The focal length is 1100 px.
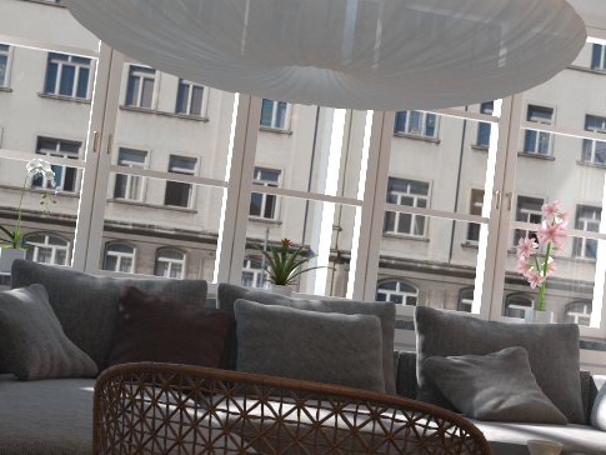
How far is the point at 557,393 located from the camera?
195 inches

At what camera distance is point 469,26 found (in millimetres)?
2593

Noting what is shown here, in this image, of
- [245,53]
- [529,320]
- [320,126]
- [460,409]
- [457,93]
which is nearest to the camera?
[245,53]

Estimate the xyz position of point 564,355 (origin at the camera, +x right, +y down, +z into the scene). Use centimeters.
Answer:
(121, 59, 508)

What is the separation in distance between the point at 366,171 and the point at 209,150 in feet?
180

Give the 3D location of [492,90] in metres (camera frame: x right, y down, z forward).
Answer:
(0.53, -0.38, 3.07)

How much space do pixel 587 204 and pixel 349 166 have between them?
39.6ft

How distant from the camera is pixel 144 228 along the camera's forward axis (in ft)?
197

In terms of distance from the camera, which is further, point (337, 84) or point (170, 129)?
point (170, 129)

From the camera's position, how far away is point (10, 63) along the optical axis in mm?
61341

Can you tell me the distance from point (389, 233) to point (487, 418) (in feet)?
169

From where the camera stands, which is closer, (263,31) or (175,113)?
(263,31)

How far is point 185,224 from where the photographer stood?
5985 centimetres

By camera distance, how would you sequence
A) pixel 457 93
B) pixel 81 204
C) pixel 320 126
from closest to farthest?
pixel 457 93
pixel 81 204
pixel 320 126

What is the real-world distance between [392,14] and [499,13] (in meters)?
0.26

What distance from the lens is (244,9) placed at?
258 centimetres

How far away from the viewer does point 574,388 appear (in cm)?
503

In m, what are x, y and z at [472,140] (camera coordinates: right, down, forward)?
(8.55, -4.36, 55.46)

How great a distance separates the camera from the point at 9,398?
342 cm

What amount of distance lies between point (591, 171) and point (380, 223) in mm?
50395

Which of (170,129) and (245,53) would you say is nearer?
(245,53)

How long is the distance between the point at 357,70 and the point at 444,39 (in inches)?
12.5

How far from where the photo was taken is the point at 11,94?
61238mm
